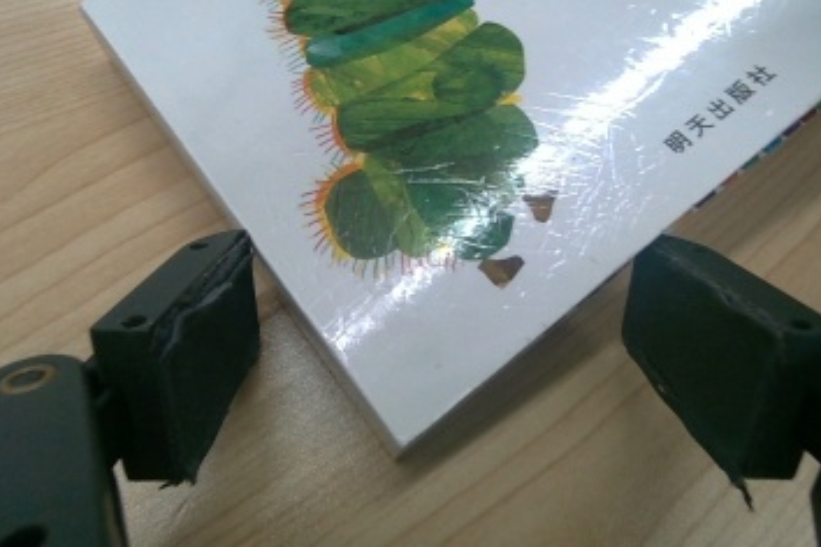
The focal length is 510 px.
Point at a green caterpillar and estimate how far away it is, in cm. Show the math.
Pixel: (411, 77)
Opposite edges: (327, 133), (512, 104)
Apparent size = sqrt((512 - 327)^2 + (133 - 104)^2) = 187 px
True size: about 3.4 cm
Depth = focal length * true size / apparent size = 510 * 3.4 / 187 = 9.3 cm
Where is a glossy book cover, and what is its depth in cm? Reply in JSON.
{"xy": [448, 142], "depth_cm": 9.0}
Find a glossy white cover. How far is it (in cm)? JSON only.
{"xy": [636, 54], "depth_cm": 9.5}
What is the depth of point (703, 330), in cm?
7.3
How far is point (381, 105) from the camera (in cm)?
9.3
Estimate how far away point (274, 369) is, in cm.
10.0
